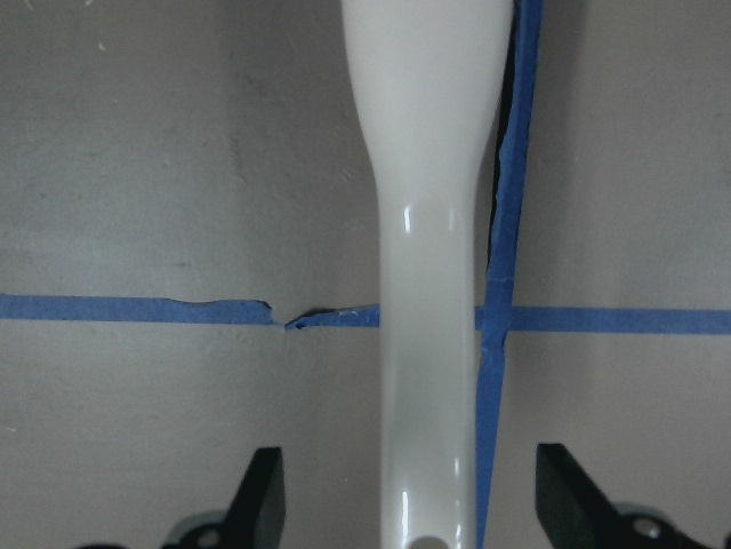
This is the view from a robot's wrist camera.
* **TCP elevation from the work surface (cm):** 5.0
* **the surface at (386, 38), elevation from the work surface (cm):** 5.4
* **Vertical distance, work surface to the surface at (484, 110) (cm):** 5.3
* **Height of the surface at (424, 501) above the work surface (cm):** 7.8
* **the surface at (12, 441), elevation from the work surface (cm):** 0.0
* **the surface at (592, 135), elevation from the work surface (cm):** 0.0
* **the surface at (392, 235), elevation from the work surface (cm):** 5.7
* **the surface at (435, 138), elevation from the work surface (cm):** 5.6
